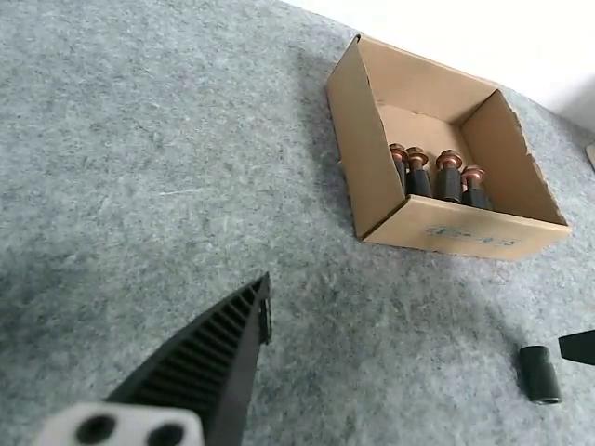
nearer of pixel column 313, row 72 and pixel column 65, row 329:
Pixel column 65, row 329.
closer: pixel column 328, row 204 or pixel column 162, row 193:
Pixel column 162, row 193.
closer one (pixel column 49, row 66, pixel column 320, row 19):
Pixel column 49, row 66.
